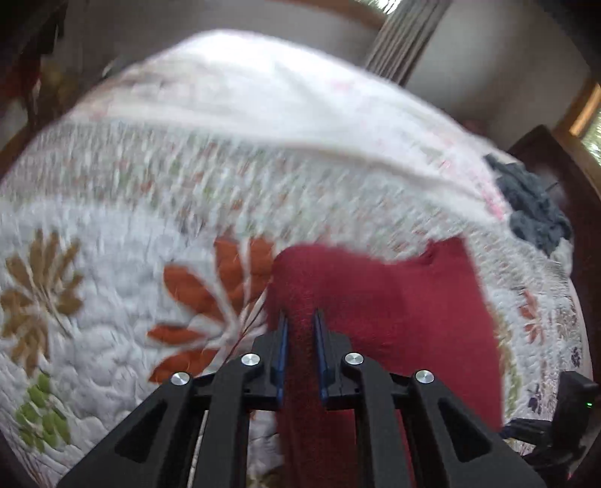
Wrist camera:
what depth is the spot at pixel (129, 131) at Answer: Roughly 21.7cm from the viewpoint.
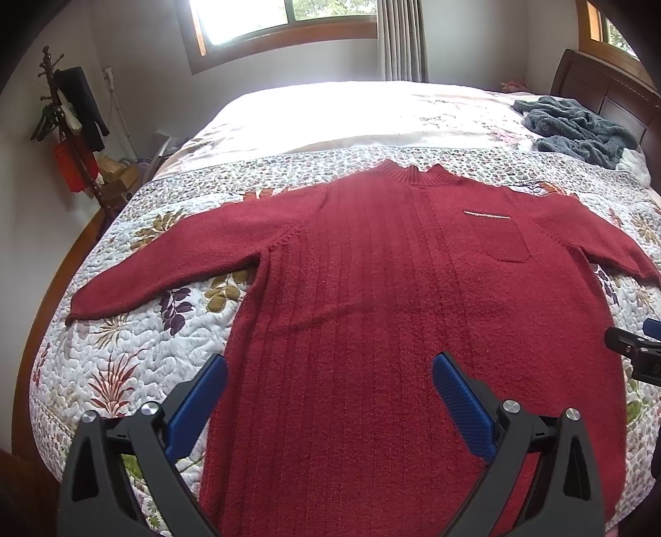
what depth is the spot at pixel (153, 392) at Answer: Roughly 18.9cm from the viewpoint.
